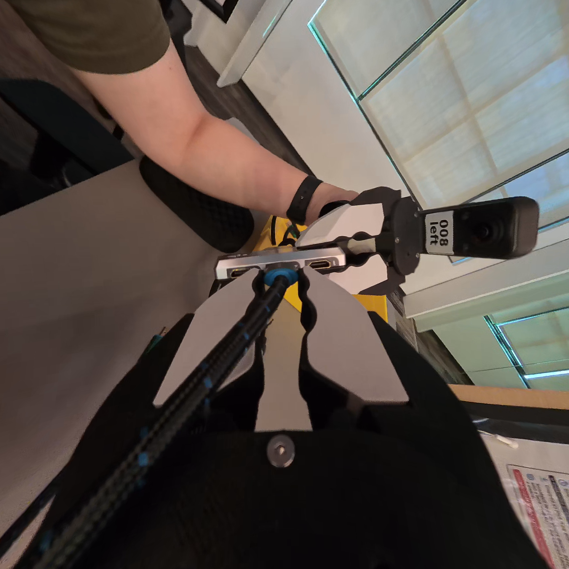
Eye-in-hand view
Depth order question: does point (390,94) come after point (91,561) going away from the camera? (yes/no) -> Yes.
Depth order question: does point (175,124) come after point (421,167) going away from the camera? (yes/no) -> No.
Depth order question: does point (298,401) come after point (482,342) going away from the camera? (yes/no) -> No.
